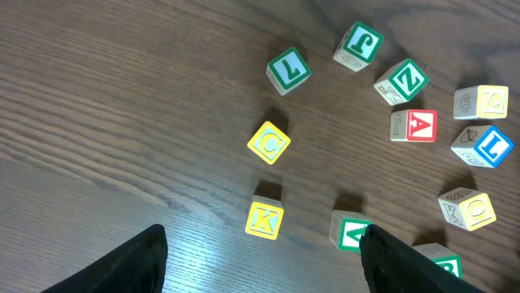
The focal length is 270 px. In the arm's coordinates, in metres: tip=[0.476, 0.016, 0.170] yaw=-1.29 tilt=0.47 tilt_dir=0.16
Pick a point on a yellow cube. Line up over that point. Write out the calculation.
Yellow cube: at (270, 142)
Where the gripper would land: (250, 181)
Gap right in the image: about 0.017 m
Gap up in the image: about 0.040 m
Image right, in the arm's axes = (cos(yaw), sin(yaw)) = (cos(-1.29), sin(-1.29)) = (0.277, -0.961)
Image up, in the arm's axes = (-sin(yaw), cos(yaw)) = (0.961, 0.277)
Move = gap right * image right + gap up * image up = 0.017 * (0.277, -0.961) + 0.040 * (0.961, 0.277) = (0.043, -0.005) m
New position = tip + move = (0.476, 0.016) + (0.043, -0.005) = (0.519, 0.011) m
Distance to move = sqrt(0.043^2 + (-0.005)^2) = 0.043 m
Lined up before the move (within 0.02 m)? 0.043 >= 0.02, so no
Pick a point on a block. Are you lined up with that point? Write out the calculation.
Block: at (361, 41)
Where the gripper would land: (250, 181)
Gap right in the image: about 0.101 m
Gap up in the image: about 0.133 m
Image right, in the arm's axes = (cos(yaw), sin(yaw)) = (cos(-1.29), sin(-1.29)) = (0.277, -0.961)
Image up, in the arm's axes = (-sin(yaw), cos(yaw)) = (0.961, 0.277)
Move = gap right * image right + gap up * image up = 0.101 * (0.277, -0.961) + 0.133 * (0.961, 0.277) = (0.156, -0.060) m
New position = tip + move = (0.476, 0.016) + (0.156, -0.060) = (0.632, -0.044) m
Distance to move = sqrt(0.156^2 + (-0.060)^2) = 0.167 m
Lined up (within 0.02 m)? 0.167 >= 0.02, so no
